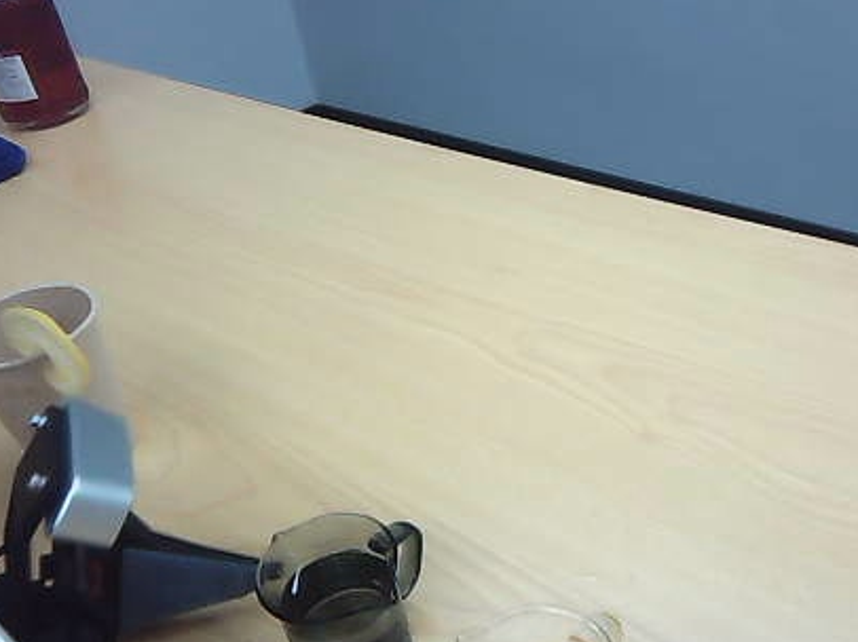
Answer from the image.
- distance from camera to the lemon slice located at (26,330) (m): 0.476
